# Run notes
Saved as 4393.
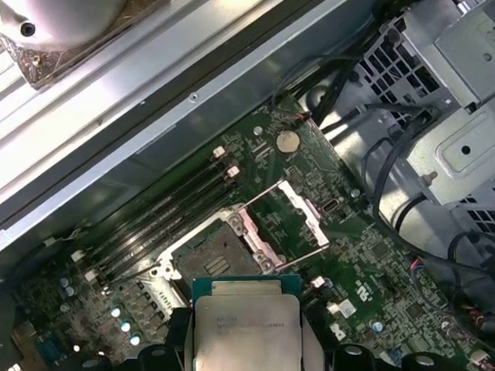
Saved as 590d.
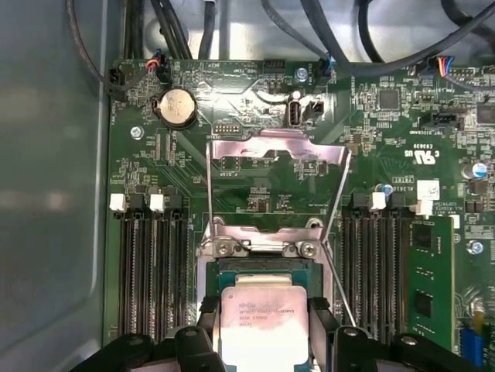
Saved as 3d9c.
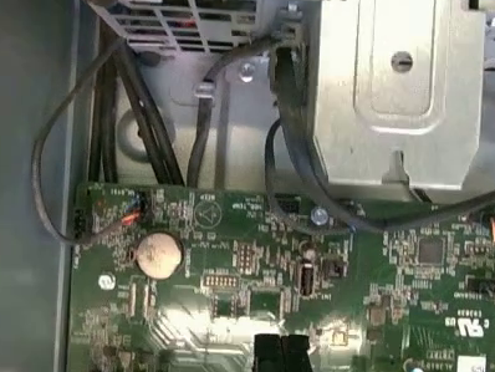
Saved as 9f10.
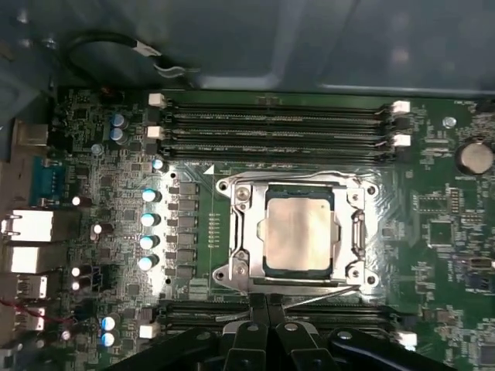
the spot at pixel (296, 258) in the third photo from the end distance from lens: 16.6 cm.
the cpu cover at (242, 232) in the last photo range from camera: 18.7 cm.
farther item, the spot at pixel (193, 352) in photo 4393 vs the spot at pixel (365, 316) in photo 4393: The spot at pixel (365, 316) in photo 4393.
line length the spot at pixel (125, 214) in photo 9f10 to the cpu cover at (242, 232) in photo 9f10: 7.5 cm.
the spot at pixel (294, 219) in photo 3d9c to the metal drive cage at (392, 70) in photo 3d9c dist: 10.0 cm.
